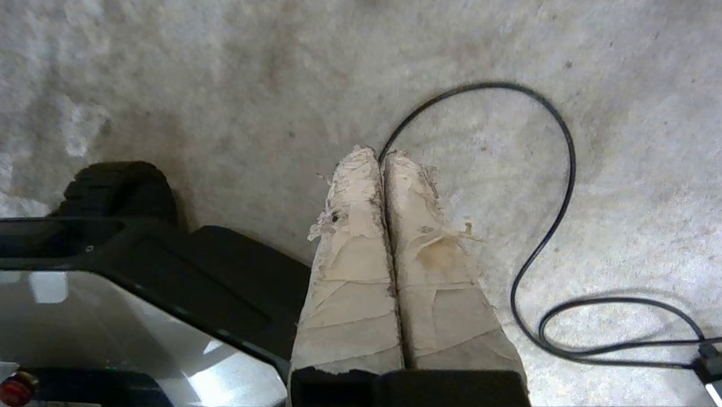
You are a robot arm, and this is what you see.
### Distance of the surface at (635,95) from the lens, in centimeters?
In this image, the depth of the surface at (635,95) is roughly 43.2 cm.

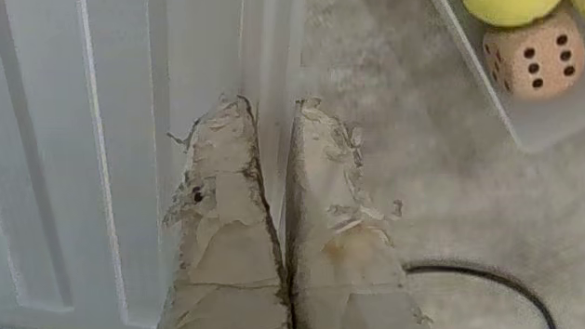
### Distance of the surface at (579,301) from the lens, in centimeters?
In this image, the depth of the surface at (579,301) is roughly 55.4 cm.

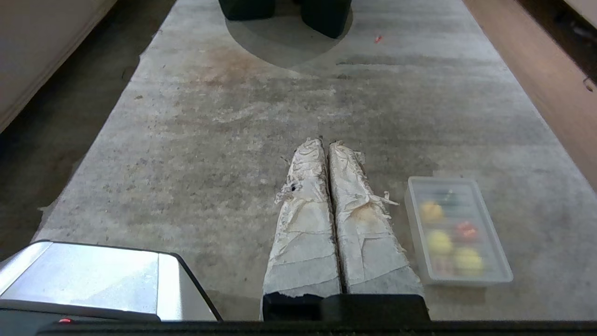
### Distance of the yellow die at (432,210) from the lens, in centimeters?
In this image, the depth of the yellow die at (432,210) is roughly 74.7 cm.

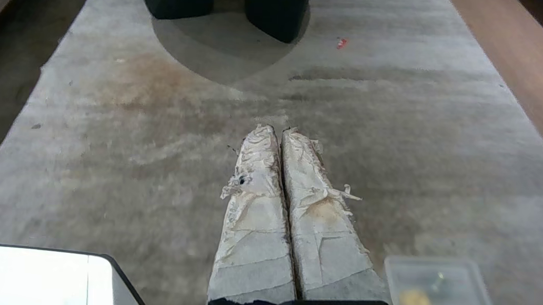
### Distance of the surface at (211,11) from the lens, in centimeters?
In this image, the depth of the surface at (211,11) is roughly 128.5 cm.

